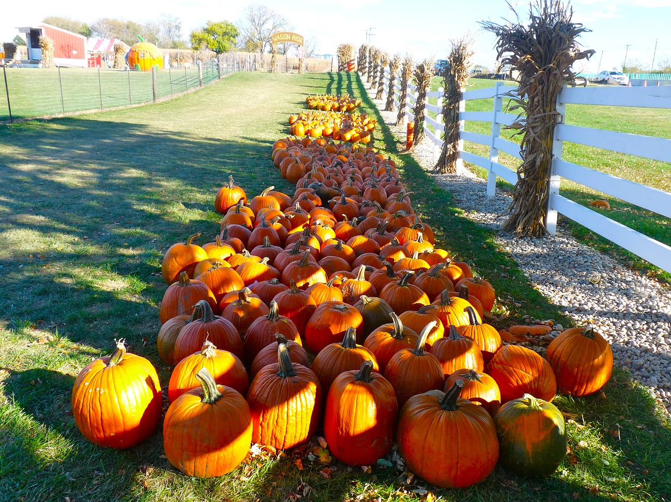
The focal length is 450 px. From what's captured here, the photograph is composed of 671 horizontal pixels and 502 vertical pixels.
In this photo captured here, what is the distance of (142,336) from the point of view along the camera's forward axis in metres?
3.38

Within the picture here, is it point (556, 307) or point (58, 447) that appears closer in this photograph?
point (58, 447)

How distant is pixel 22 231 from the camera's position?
520cm

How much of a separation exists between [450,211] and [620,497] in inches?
209

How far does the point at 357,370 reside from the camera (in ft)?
8.07

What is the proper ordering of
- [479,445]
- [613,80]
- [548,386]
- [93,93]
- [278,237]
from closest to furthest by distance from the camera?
1. [479,445]
2. [548,386]
3. [278,237]
4. [93,93]
5. [613,80]

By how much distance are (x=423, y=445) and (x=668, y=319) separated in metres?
2.86

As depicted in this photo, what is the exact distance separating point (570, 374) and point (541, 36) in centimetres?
434

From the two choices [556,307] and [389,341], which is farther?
[556,307]

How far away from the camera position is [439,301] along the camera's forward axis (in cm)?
329

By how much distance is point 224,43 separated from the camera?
216 ft

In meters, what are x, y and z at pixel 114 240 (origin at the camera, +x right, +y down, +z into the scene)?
(-2.52, -0.13, 5.18)

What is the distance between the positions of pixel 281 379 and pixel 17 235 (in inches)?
170

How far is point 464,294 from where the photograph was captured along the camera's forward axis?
3379 mm

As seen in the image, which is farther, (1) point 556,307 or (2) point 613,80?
(2) point 613,80

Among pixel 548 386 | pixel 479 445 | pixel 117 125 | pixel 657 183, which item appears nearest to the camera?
pixel 479 445

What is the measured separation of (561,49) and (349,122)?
400 inches

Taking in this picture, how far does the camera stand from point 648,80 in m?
39.0

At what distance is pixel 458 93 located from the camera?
10.0m

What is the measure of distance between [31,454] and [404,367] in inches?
76.5

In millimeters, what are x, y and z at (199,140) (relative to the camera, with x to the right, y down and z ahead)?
(-3830, -3129, 12797)

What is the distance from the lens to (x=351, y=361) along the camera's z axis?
2584mm

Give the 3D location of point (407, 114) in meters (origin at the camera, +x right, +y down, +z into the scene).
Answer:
(3.07, -5.83, 19.38)
